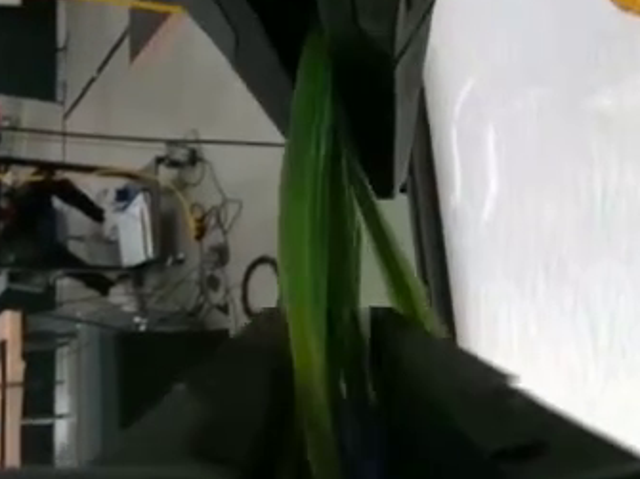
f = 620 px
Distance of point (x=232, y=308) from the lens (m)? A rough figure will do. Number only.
2.69

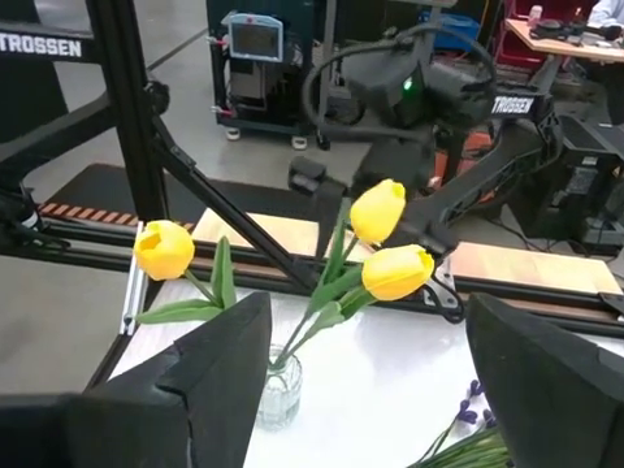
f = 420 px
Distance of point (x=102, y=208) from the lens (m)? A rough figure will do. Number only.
2.15

